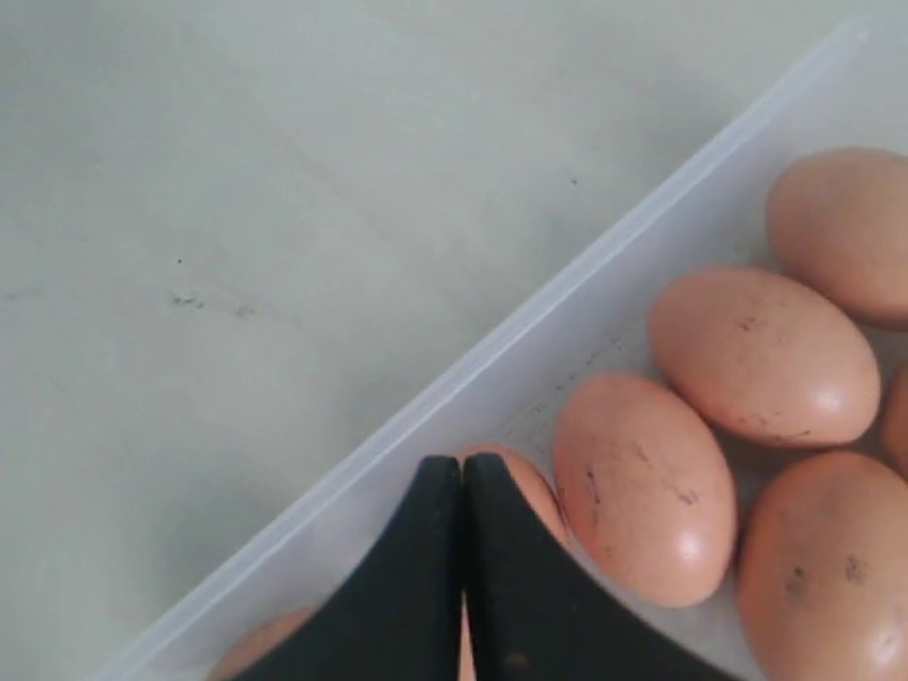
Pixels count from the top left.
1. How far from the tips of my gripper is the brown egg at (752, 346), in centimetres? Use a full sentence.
The Euclidean distance from the gripper fingertips to the brown egg at (752, 346) is 8.5 centimetres.
